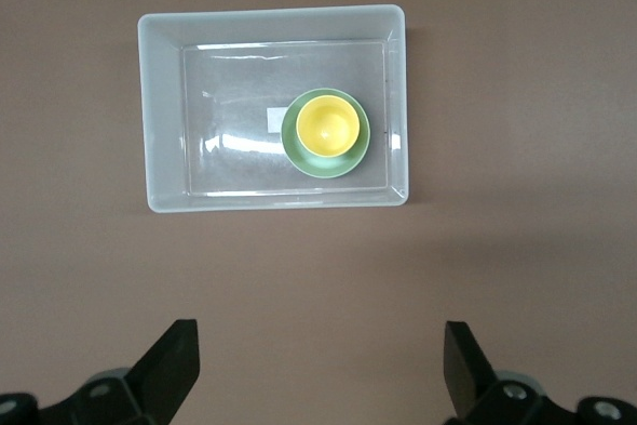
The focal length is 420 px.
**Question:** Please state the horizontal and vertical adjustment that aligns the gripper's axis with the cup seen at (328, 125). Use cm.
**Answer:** left by 1.6 cm; up by 11.0 cm

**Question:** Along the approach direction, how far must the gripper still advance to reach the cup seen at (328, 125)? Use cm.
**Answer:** roughly 40.4 cm

